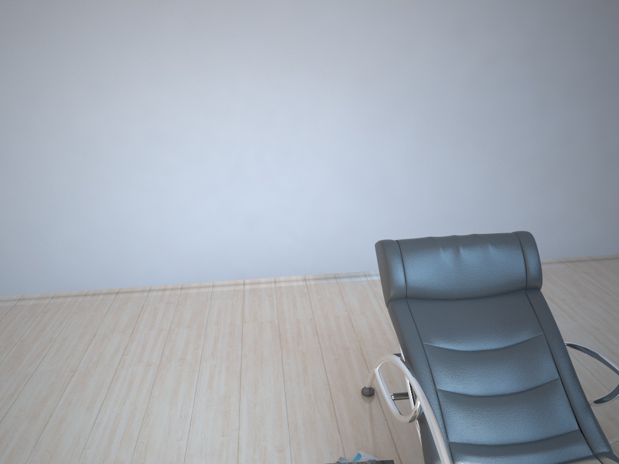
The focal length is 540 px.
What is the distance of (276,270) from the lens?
4.33 metres

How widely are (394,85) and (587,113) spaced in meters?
1.55

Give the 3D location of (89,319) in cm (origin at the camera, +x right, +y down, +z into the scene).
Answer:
(-158, 63, 385)

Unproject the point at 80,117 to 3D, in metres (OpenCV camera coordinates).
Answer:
(-1.62, -0.81, 3.79)

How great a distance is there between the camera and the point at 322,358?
3.29 metres

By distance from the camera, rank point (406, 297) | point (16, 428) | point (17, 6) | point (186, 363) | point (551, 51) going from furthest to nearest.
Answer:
point (551, 51) → point (17, 6) → point (186, 363) → point (16, 428) → point (406, 297)

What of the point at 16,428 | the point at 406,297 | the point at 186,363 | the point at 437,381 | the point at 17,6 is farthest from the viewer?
the point at 17,6

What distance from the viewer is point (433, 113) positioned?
4.03 m

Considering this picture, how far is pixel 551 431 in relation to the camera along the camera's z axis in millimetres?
2063

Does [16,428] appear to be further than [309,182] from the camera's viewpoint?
No

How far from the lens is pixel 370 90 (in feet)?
12.9

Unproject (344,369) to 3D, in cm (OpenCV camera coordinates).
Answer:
(21, 81, 317)

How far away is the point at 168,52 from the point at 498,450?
315 centimetres

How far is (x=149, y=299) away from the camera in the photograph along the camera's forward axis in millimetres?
4133

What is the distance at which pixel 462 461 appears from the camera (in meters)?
1.96

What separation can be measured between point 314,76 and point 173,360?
7.15 ft

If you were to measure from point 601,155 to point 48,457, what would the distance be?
14.1ft

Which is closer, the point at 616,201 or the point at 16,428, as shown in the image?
the point at 16,428

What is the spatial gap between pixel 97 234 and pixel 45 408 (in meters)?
1.51

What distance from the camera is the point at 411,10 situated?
149 inches

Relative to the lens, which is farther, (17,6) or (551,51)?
(551,51)

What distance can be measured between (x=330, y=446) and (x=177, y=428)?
792mm

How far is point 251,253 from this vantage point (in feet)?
14.0
